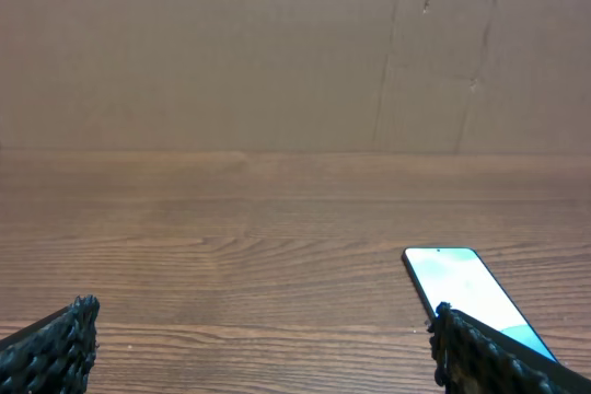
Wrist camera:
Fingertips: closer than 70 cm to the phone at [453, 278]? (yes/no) yes
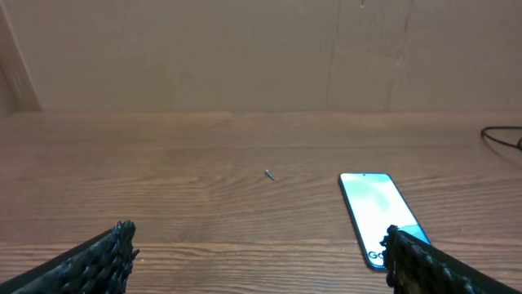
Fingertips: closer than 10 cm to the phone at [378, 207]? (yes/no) no
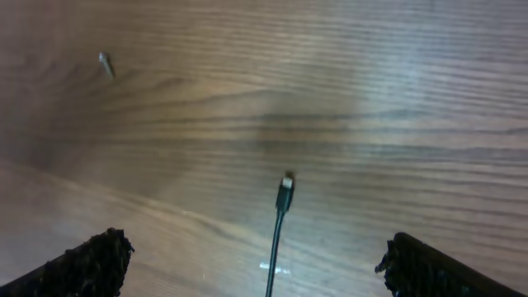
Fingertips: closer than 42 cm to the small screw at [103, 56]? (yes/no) yes
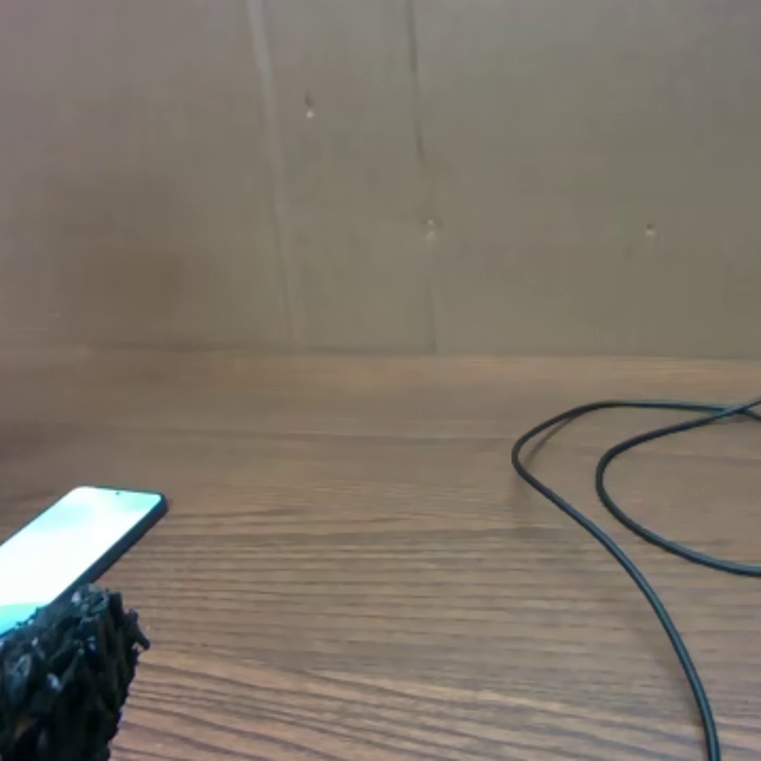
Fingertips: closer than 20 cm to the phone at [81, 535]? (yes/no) no
